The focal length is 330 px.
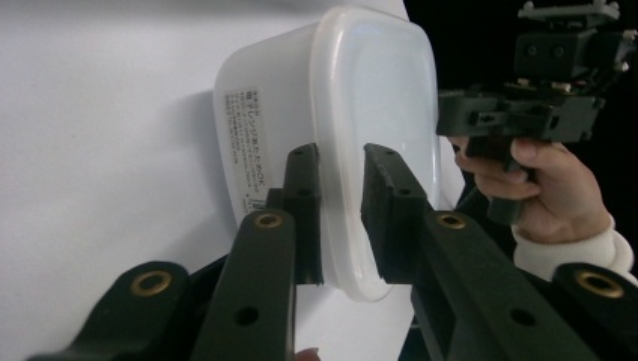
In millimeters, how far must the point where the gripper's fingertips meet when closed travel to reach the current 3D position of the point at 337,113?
22

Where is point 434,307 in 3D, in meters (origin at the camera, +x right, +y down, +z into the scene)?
(0.026, 0.029, 0.073)

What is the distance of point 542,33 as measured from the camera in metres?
0.226

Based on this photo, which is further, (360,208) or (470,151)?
(470,151)

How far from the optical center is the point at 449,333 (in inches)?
2.59

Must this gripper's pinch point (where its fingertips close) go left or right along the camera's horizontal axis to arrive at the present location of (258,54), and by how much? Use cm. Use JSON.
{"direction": "left", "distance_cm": 3.1}

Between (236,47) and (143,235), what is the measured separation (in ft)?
0.377

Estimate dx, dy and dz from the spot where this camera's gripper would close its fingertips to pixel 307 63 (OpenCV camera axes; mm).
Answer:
(-9, -39, 14)

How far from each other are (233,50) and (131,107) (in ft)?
0.239

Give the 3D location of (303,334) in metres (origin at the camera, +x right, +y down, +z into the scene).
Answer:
(-0.009, 0.083, 0.177)

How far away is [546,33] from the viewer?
0.224 metres

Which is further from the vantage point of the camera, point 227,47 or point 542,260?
point 542,260

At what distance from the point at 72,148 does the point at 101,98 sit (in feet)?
0.074

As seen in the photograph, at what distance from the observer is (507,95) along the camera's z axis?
222 millimetres

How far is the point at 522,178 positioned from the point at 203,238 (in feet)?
0.742

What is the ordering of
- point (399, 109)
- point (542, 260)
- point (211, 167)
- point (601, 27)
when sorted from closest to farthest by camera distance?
point (211, 167), point (399, 109), point (601, 27), point (542, 260)

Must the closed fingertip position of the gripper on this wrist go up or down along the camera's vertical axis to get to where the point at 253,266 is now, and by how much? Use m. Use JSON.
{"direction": "down", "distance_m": 0.021}

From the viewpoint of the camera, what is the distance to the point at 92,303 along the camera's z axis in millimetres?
106

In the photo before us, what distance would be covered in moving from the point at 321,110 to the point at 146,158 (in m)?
0.072

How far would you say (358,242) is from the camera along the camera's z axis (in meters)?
0.127

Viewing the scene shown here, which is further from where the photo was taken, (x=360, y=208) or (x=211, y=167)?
(x=211, y=167)

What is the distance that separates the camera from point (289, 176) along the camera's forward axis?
0.310 ft

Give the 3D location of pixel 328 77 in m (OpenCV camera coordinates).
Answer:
(0.003, -0.037, 0.116)

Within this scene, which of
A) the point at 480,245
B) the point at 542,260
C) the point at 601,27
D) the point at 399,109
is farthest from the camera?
the point at 542,260

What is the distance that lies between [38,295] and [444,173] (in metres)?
0.431

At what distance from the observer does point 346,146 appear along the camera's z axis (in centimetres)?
12.1

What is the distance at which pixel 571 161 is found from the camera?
23.1 centimetres
